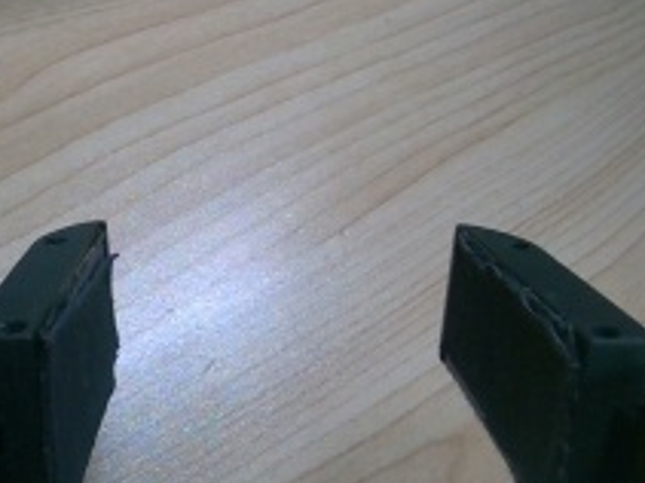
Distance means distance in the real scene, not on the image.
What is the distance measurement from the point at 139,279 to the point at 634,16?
22.2 centimetres

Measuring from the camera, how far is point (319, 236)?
6.35 inches

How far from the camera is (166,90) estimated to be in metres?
0.169

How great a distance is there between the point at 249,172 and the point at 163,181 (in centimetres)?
2.2

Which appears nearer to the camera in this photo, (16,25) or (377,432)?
(377,432)

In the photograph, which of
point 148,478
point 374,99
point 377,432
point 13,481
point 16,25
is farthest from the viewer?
point 374,99

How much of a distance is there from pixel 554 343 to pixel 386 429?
0.068 meters

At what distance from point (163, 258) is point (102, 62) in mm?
58

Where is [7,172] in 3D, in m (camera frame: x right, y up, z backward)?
(-0.070, 0.015, -0.140)

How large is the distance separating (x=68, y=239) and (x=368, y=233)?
87 millimetres

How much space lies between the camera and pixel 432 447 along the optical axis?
14.2cm

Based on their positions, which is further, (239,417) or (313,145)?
(313,145)

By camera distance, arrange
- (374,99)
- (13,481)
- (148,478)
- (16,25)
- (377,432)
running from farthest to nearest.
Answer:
(374,99)
(16,25)
(377,432)
(148,478)
(13,481)

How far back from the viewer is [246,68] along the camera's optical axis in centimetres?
18.3

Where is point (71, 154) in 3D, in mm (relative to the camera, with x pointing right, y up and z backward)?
(-58, 20, -149)

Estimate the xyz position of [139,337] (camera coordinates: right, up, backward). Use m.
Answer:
(-0.038, -0.020, -0.131)

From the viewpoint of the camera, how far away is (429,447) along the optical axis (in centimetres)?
14.2

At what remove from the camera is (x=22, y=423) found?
72 millimetres

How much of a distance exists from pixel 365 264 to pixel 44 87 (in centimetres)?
8.9

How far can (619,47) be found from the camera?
253 mm

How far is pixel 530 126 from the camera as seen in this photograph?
8.36 inches

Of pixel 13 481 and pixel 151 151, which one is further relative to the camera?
pixel 151 151

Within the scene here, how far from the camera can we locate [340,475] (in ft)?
0.432
